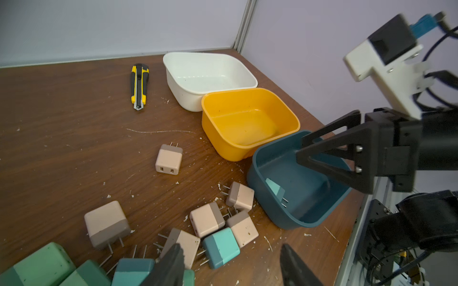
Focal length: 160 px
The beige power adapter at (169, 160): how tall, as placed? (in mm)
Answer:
It stands 28 millimetres high.
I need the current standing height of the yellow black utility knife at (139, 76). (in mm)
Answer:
I'd say 20 millimetres.
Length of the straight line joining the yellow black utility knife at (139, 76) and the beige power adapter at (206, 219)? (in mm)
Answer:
~378 millimetres
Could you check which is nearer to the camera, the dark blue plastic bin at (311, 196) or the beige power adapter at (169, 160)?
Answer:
The beige power adapter, by the look of it.
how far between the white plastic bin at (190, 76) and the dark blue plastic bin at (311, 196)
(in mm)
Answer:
It comes to 460 millimetres.
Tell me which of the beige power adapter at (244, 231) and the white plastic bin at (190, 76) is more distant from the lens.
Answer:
The white plastic bin.
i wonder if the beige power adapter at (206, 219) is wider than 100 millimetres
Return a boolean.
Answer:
False
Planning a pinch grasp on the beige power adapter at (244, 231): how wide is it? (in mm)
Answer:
Looks like 38 millimetres.
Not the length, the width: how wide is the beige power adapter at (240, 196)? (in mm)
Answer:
Just about 48 millimetres.
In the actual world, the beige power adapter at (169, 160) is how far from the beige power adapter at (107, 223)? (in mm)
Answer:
Close to 121 millimetres.
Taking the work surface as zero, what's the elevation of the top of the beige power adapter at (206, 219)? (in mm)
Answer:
It reaches 27 millimetres.
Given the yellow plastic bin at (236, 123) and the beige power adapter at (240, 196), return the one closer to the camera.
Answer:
The beige power adapter is the nearer one.
